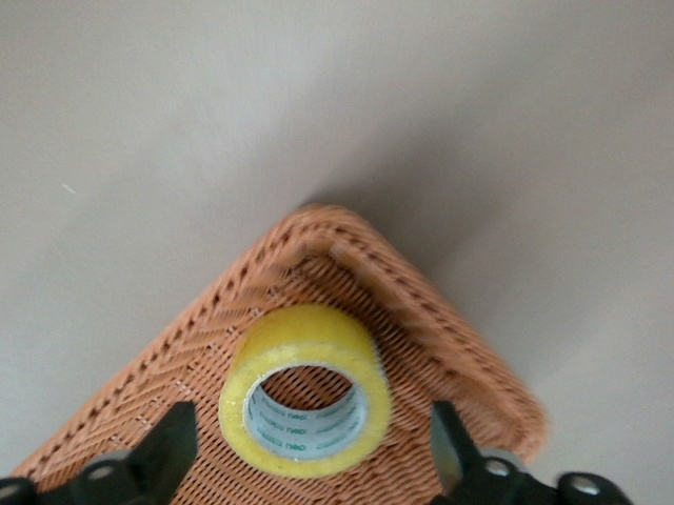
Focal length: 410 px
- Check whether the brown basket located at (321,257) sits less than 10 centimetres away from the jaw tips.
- No.
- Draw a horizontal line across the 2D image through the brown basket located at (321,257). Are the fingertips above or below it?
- Below.
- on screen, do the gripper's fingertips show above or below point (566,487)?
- Above.
